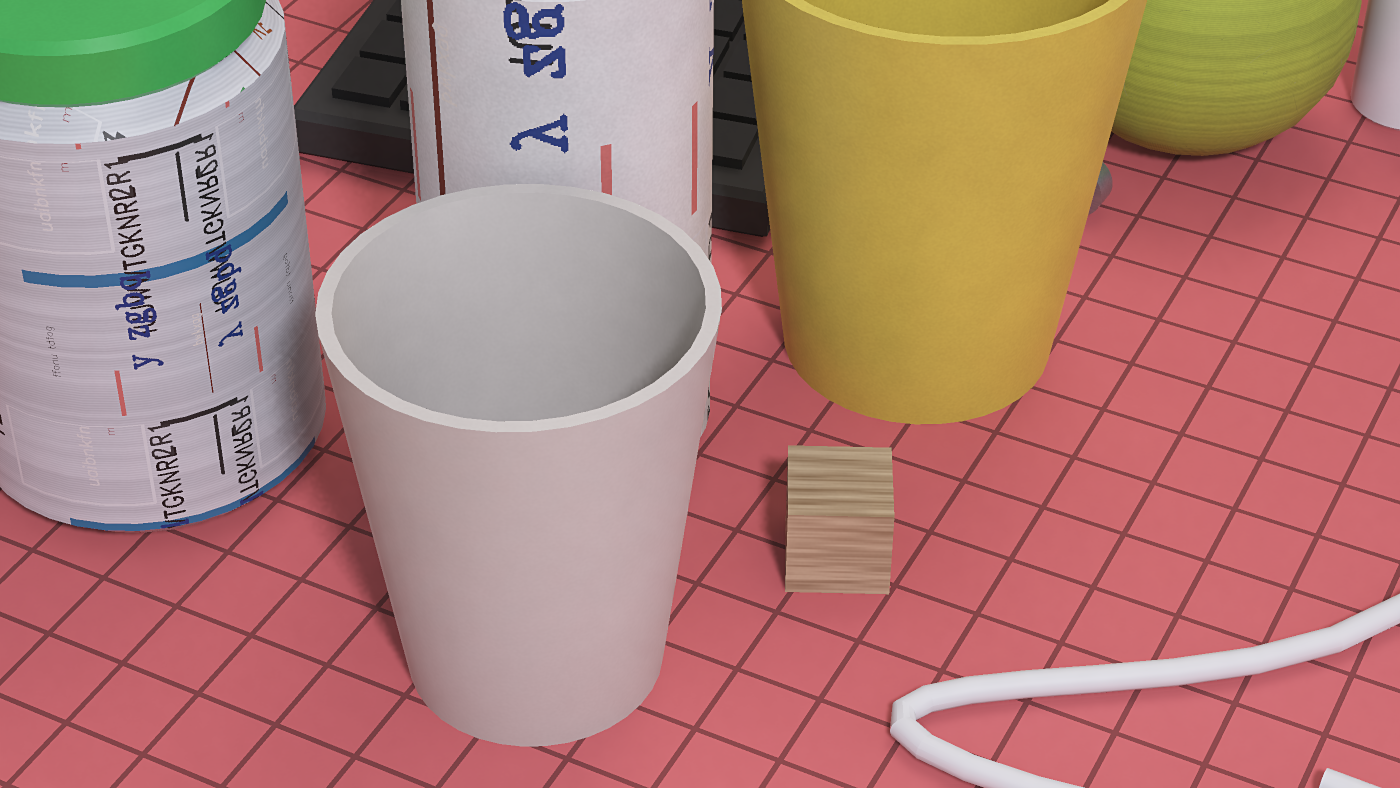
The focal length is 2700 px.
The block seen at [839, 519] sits 56.7 cm from the camera.
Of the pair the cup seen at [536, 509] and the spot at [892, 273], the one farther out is the spot at [892, 273].
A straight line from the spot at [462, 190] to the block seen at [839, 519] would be 10.5 cm long.
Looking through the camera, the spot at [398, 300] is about 53.3 cm away.
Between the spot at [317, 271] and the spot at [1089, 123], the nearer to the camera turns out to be the spot at [1089, 123].
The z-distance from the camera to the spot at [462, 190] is 55.0 cm.
